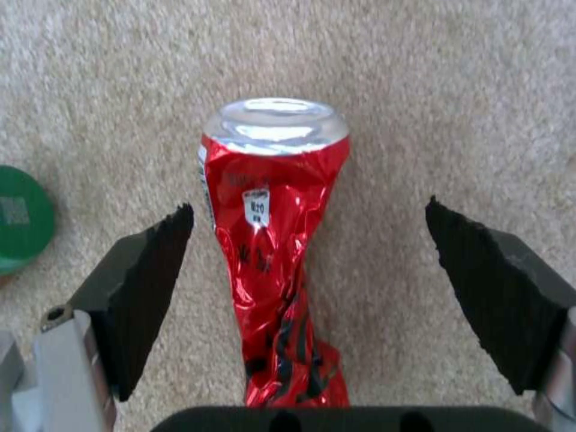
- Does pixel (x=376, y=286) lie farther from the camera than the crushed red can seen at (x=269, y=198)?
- yes
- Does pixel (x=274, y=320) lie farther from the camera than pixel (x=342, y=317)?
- no
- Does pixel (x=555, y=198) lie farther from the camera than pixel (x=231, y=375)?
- no
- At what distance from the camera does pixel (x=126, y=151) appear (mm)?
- ~164 mm
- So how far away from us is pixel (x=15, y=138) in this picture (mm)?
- ~177 mm
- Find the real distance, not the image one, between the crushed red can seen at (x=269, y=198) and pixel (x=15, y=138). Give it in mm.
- ~175 mm
